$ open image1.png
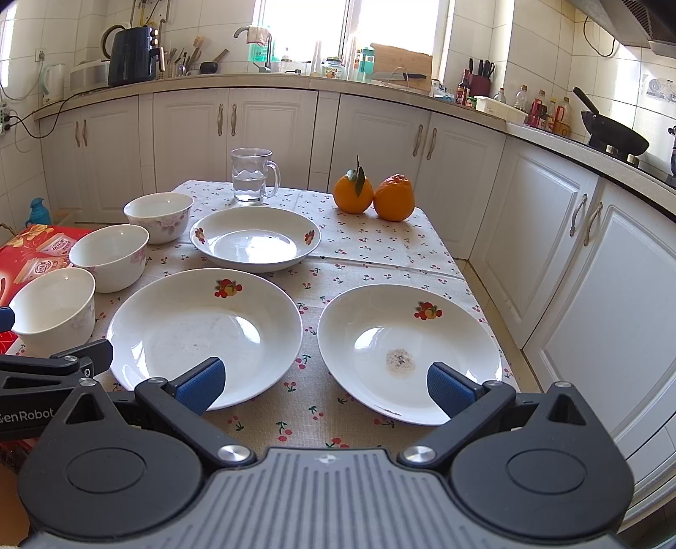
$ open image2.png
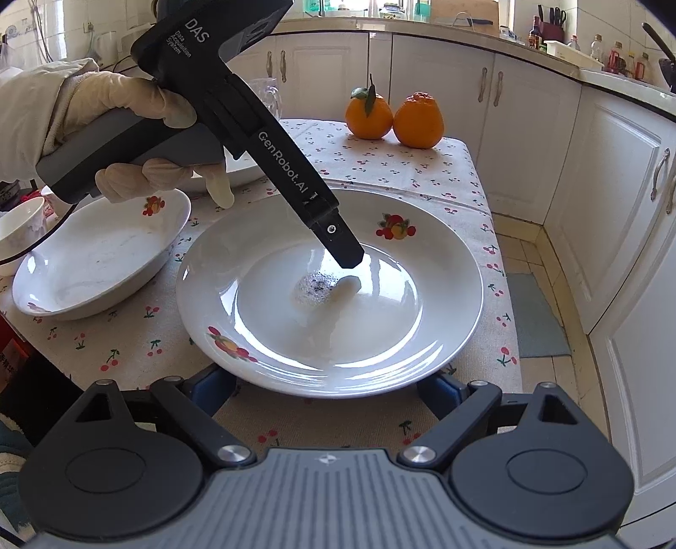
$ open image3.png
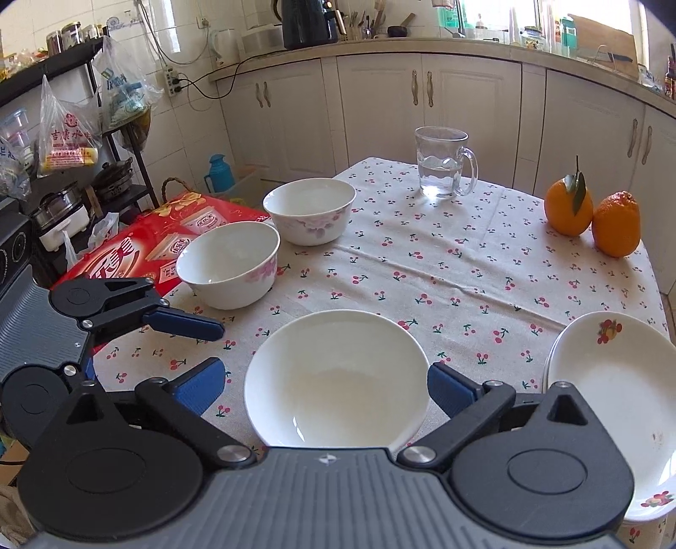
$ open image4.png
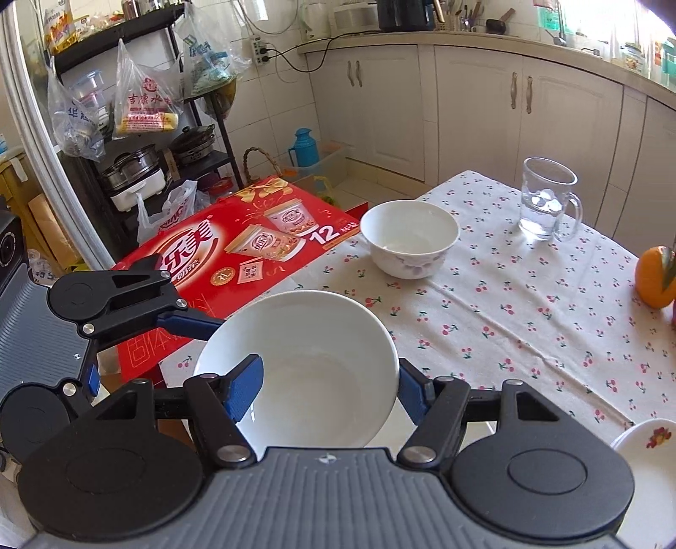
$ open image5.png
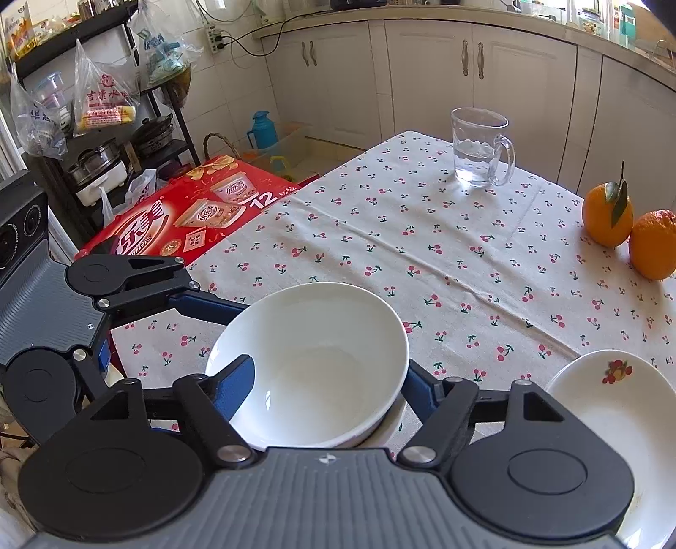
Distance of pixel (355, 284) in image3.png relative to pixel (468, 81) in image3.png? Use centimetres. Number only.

99

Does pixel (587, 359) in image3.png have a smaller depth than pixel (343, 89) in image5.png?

Yes

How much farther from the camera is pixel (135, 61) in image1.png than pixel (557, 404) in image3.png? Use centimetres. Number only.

87

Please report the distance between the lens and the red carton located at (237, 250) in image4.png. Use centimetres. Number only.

49

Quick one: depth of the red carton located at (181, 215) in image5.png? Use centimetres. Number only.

50

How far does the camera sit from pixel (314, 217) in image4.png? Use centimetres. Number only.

52

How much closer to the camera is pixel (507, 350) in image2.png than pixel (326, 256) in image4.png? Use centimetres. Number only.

23

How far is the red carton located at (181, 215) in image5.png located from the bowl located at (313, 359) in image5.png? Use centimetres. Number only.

45

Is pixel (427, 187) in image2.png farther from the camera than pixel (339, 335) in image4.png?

Yes

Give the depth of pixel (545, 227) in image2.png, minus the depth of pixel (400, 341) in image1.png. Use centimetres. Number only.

78

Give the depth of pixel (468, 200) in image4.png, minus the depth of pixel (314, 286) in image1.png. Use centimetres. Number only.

7

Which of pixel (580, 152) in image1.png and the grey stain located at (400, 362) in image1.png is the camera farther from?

pixel (580, 152) in image1.png

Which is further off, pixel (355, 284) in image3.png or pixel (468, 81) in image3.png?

pixel (468, 81) in image3.png

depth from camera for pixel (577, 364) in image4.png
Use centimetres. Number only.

23

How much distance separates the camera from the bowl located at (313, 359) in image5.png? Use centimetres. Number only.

18

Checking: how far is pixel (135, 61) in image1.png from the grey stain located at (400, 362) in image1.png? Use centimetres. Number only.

160

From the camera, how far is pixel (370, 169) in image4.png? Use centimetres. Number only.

163

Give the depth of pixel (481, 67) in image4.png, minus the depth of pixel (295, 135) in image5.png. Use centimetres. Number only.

-77

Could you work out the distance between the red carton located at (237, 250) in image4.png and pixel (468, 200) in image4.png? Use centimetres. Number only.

38

